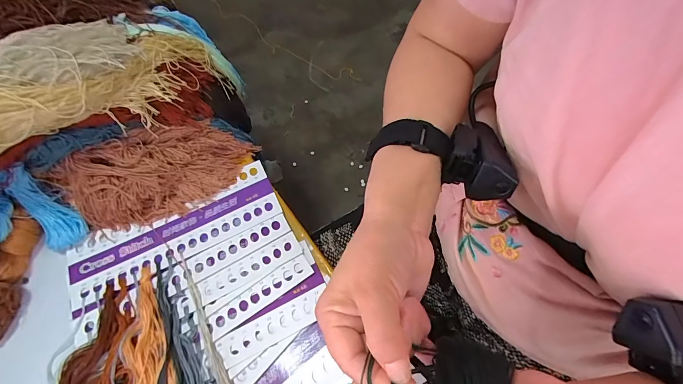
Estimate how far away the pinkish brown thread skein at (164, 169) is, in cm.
39.2
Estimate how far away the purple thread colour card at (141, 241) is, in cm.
39.4
